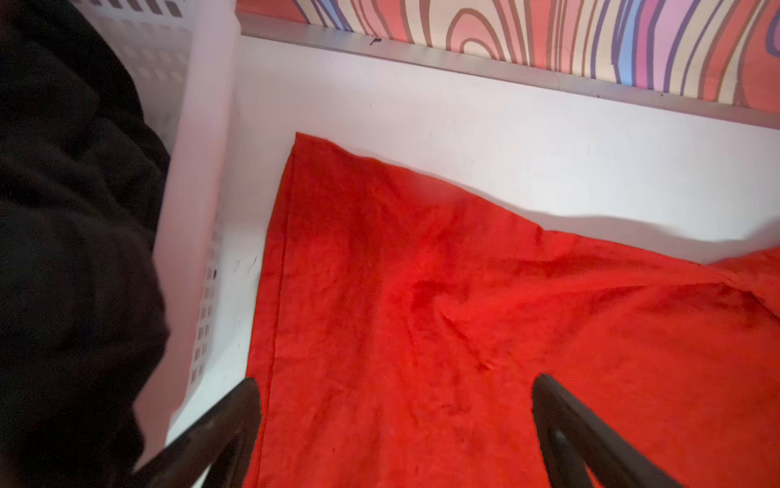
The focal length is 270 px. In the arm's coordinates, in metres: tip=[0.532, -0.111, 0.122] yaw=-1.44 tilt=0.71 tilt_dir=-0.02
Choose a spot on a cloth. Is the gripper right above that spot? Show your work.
Cloth: at (423, 300)
Spot straight below the gripper: (370, 352)
Error right in the image ≈ 0.040 m
Error up in the image ≈ 0.034 m
Image right, in the arm's axes = (cos(yaw), sin(yaw)) = (cos(-1.44), sin(-1.44)) = (0.130, -0.991)
Image up, in the arm's axes = (-sin(yaw), cos(yaw)) = (0.991, 0.130)
Move = error right × image right + error up × image up = 0.040 × (0.130, -0.991) + 0.034 × (0.991, 0.130) = (0.039, -0.035) m
Target = tip + move = (0.532, -0.111) + (0.039, -0.035) = (0.571, -0.146) m
Distance to move = √(0.039² + (-0.035)²) = 0.052 m
Lined up (within 0.02 m)? 0.052 ≥ 0.02, so no
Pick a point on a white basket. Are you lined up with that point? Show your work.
White basket: at (172, 39)
Spot straight below the gripper: (370, 352)
Error right in the image ≈ -0.126 m
Error up in the image ≈ 0.180 m
Image right, in the arm's axes = (cos(yaw), sin(yaw)) = (cos(-1.44), sin(-1.44)) = (0.130, -0.991)
Image up, in the arm's axes = (-sin(yaw), cos(yaw)) = (0.991, 0.130)
Move = error right × image right + error up × image up = -0.126 × (0.130, -0.991) + 0.180 × (0.991, 0.130) = (0.162, 0.148) m
Target = tip + move = (0.532, -0.111) + (0.162, 0.148) = (0.694, 0.037) m
Distance to move = √(0.162² + 0.148²) = 0.219 m
Lined up (within 0.02 m)? 0.219 ≥ 0.02, so no
